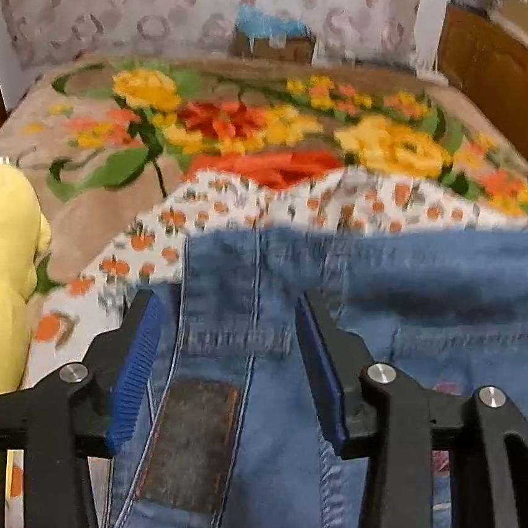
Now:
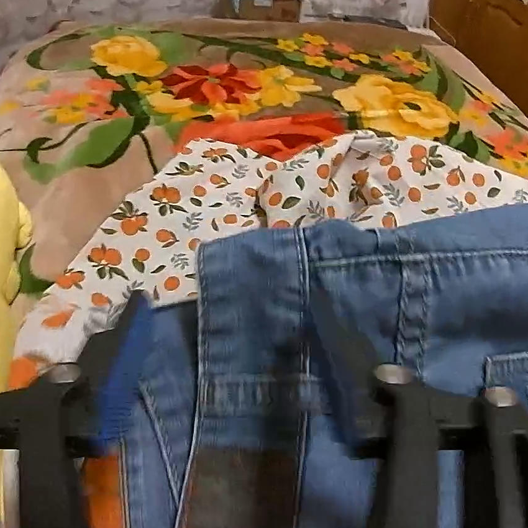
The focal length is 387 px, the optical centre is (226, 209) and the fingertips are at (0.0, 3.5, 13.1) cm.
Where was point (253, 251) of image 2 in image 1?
[223, 242]
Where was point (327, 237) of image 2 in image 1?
[275, 235]
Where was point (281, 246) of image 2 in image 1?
[242, 239]
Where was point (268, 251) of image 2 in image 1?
[233, 242]
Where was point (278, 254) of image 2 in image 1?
[240, 244]
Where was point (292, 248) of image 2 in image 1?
[250, 241]
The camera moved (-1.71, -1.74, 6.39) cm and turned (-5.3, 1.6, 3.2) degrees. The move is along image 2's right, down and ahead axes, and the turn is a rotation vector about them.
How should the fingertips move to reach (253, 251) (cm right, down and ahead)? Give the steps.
In image 1: (223, 242)
Lens distortion: small
Without the rotation = (223, 242) rotated by (5.3, -1.6, -3.2) degrees = (213, 207)
Shift in y = 207 − 251 = -44 px
Pixels from centre = 207 − 209 = -2 px
Depth = (focal length × move down − pixels from centre × move ahead) ÷ shift = (387 × (-1.74) − (-2) × 6.39) ÷ (-44) = (-673.38 − (-12.78)) ÷ (-44) = -660.6 ÷ (-44) = 15.0 cm
Right of the camera = (x − centre x) × depth ÷ focal length = (253 − 226) × 15.0 ÷ 387 = 1.0 cm
Down from the camera = (y − centre y) × depth ÷ focal length = (251 − 209) × 15.0 ÷ 387 = 1.6 cm
Offset = (right, down, depth) − fingertips = (1.0, 1.6, 15.0) − (0.0, 3.5, 13.1) = (1.0, -1.9, 1.9) cm
Between the fingers? no
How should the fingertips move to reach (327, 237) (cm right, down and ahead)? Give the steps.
In image 1: (275, 235)
Lens distortion: small
Without the rotation = (275, 235) rotated by (5.3, -1.6, -3.2) degrees = (264, 197)
Shift in x = 264 − 327 = -63 px
Pixels from centre = 264 − 226 = 38 px
Depth = (focal length × move right − pixels from centre × move ahead) ÷ shift = (387 × (-1.71) − 38 × 6.39) ÷ (-63) = (-661.77 − 242.82) ÷ (-63) = -904.59 ÷ (-63) = 14.4 cm
Right of the camera = (x − centre x) × depth ÷ focal length = (327 − 226) × 14.4 ÷ 387 = 3.8 cm
Down from the camera = (y − centre y) × depth ÷ focal length = (237 − 209) × 14.4 ÷ 387 = 1.0 cm
Offset = (right, down, depth) − fingertips = (3.8, 1.0, 14.4) − (0.0, 3.5, 13.1) = (3.8, -2.5, 1.3) cm
Between the fingers? no
